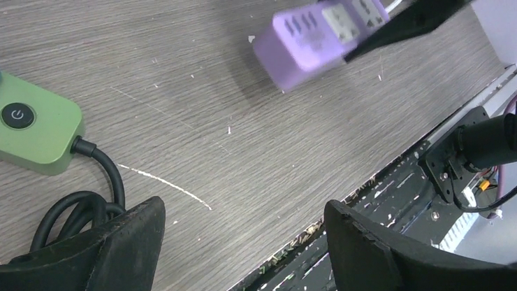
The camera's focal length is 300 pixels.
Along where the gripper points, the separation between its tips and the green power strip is 5cm.
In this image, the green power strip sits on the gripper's left.
